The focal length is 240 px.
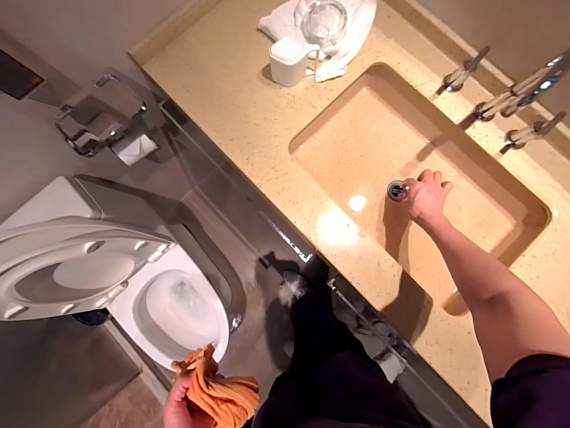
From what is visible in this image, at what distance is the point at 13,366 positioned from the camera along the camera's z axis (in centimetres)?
115.0

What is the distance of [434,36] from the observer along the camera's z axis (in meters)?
0.61

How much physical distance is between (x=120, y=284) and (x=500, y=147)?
4.120 feet

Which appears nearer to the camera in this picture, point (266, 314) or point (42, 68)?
point (42, 68)

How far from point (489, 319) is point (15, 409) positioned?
2009 mm

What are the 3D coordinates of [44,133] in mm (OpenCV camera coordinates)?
(-620, -206, 625)

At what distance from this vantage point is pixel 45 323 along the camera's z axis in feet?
3.96

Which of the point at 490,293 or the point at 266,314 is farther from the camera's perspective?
the point at 266,314

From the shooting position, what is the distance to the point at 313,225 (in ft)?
1.88

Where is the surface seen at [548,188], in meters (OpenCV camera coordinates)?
(0.625, -0.060, 0.575)

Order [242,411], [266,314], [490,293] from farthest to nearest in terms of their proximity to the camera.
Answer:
[266,314], [242,411], [490,293]

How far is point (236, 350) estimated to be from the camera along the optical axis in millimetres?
1306

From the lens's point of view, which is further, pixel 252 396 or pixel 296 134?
pixel 296 134

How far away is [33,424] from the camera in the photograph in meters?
1.26

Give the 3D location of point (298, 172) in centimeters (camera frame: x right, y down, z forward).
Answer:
(3.3, -10.0, 58.9)

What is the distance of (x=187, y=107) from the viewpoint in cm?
61.0

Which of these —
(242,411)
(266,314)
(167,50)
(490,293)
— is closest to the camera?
(490,293)

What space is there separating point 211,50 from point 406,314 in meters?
0.81

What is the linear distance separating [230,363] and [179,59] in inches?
53.82

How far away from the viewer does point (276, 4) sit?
0.65m

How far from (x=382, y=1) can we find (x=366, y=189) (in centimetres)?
48.4

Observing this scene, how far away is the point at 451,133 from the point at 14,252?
44.70 inches

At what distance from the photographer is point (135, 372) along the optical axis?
1201 mm
